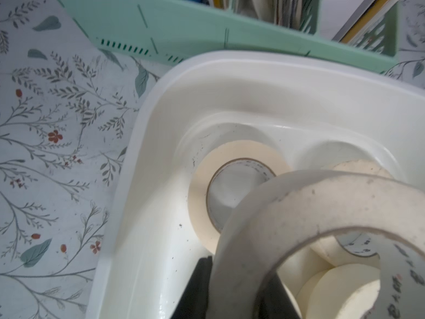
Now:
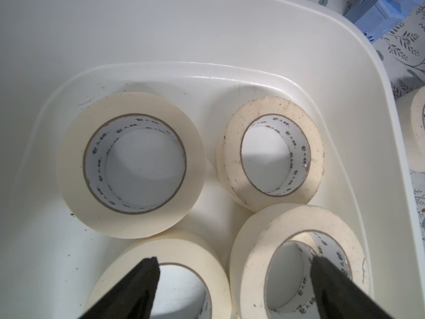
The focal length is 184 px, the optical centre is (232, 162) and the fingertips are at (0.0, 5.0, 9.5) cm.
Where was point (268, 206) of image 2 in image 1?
[348, 263]
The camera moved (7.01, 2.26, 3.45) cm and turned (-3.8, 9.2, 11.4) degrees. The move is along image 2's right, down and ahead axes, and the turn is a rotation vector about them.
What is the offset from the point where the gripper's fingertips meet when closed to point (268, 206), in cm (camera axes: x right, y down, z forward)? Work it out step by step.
In image 1: (348, 263)
Lens distortion: small
With the camera's turn undone = (348, 263) rotated by (3.8, -9.2, -11.4) degrees = (322, 221)
Shift in x = 322 - 268 = 54 px
Pixels from centre = 322 - 232 = 90 px
Depth = (focal length × move right - pixels from centre × move ahead) / shift = (184 × 7.01 - 90 × 3.45) / 54 = (1289.84 - 310.5) / 54 = 979.34 / 54 = 18.1 cm
Right of the camera ≈ 3.5 cm
Down from the camera ≈ 4.0 cm
Offset = (right, down, depth) - fingertips = (3.5, 4.0, 18.1) - (0.0, 5.0, 9.5) = (3.5, -1.0, 8.6) cm
Between the fingers? no
